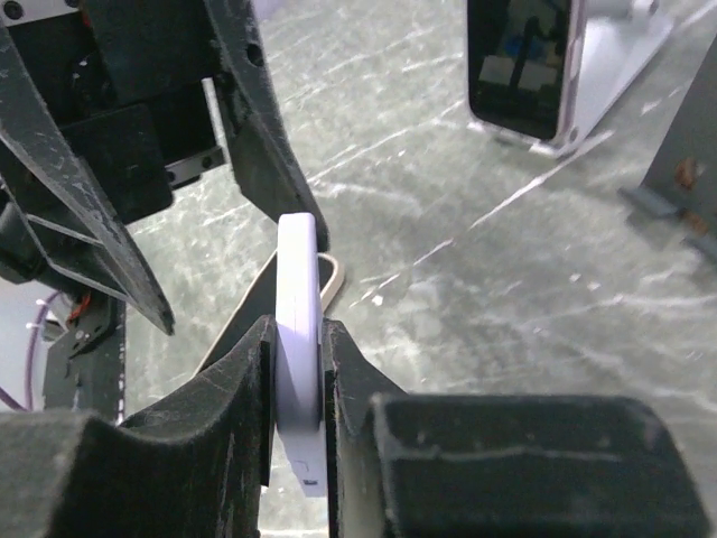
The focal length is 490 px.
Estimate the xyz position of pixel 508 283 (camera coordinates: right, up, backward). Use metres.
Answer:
(0.087, -0.008, -0.291)

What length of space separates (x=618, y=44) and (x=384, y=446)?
36.8 centimetres

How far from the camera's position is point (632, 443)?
0.111ft

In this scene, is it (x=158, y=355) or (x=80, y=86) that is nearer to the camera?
(x=80, y=86)

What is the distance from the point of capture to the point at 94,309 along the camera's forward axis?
50.7 cm

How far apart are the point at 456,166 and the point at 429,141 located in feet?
0.127

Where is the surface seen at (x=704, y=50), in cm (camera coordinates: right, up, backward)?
(20.2, 12.8, -29.8)

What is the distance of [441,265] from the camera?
1.053 feet

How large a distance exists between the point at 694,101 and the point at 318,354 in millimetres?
219

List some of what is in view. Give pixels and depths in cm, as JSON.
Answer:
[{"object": "white stand", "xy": [612, 57], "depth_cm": 32.2}, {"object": "phone", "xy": [299, 269], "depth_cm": 14.2}, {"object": "tabletop", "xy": [511, 336], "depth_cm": 27.5}]

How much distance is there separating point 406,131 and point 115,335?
0.346 m

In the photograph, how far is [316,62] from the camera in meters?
0.531

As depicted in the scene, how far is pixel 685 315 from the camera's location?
23.8 centimetres

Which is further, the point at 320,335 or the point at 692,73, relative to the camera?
the point at 692,73

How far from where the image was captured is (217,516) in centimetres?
6.2

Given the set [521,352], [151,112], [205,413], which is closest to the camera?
[205,413]

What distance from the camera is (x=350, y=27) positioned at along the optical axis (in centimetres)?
52.9

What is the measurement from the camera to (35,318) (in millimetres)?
591
